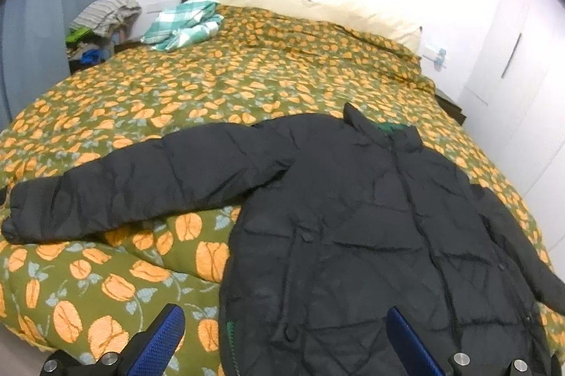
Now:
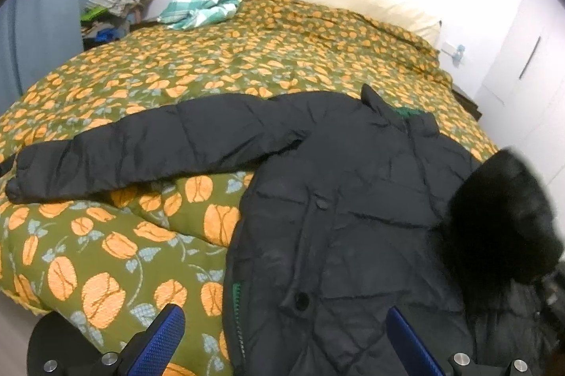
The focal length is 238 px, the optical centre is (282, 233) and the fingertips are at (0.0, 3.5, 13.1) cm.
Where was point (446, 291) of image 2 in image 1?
[431, 311]
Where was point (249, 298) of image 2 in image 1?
[242, 335]
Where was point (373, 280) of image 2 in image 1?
[359, 308]
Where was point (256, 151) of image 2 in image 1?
[241, 185]
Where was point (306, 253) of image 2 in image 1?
[293, 287]
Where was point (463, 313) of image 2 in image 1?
[449, 329]
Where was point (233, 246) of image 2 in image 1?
[225, 284]
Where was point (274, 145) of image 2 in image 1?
[259, 178]
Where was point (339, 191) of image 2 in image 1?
[324, 220]
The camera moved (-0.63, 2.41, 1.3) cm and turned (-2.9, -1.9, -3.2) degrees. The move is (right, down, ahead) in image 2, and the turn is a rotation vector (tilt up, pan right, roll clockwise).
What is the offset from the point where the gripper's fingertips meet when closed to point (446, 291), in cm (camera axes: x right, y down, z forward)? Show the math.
In image 1: (431, 311)
Lens distortion: too large to triangulate
Depth by eye ≈ 21.6 cm
Right of the camera ≈ 18.5 cm
Down from the camera ≈ 6.6 cm
Offset = (right, down, depth) − fingertips = (18.5, 6.6, 21.6) − (0.0, 3.5, 13.1) = (18.5, 3.1, 8.5) cm
Between the fingers? no
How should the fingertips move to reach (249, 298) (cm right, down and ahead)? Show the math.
In image 1: (242, 335)
Lens distortion: too large to triangulate
Depth by eye ≈ 17.8 cm
Right of the camera = (x − centre x) × depth ÷ focal length = (249 − 282) × 17.8 ÷ 238 = -2.5 cm
Down from the camera = (y − centre y) × depth ÷ focal length = (298 − 233) × 17.8 ÷ 238 = 4.9 cm
Offset = (right, down, depth) − fingertips = (-2.5, 4.9, 17.8) − (0.0, 3.5, 13.1) = (-2.5, 1.4, 4.7) cm
Between the fingers? no
